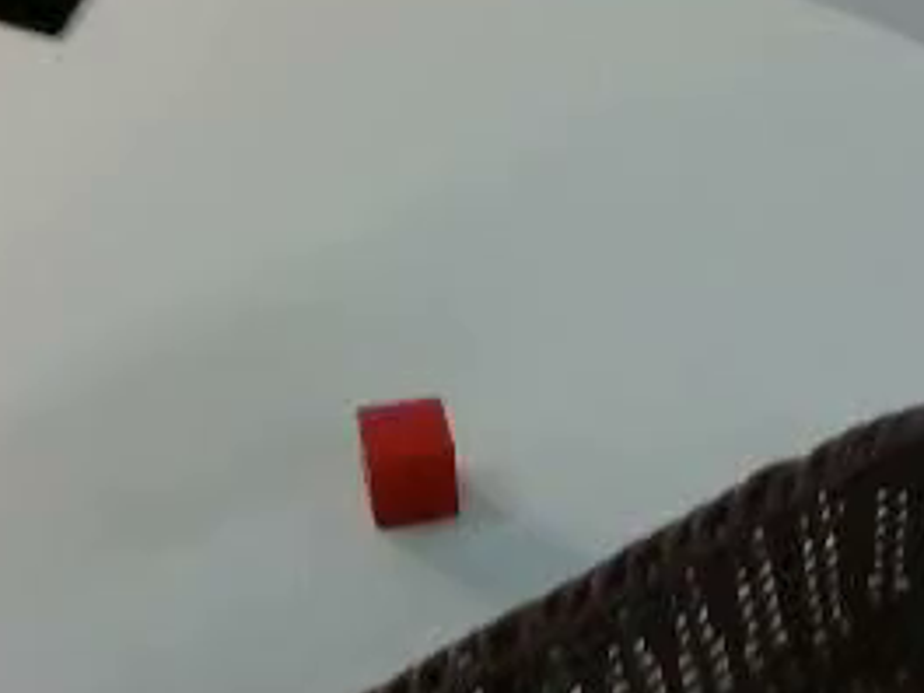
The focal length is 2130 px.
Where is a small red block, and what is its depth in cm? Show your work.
Pixel: (407, 435)
Edge pixels: (401, 404), (418, 522)
Span in pixels = √((418 − 401)² + (522 − 404)²) = 119 px
Real span ≈ 3.9 cm
Depth = focal length × real span / span in pixels = 2130 × 3.9 / 119 = 69.8 cm
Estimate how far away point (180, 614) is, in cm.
67.1
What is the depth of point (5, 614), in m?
0.674
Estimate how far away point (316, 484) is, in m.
0.718
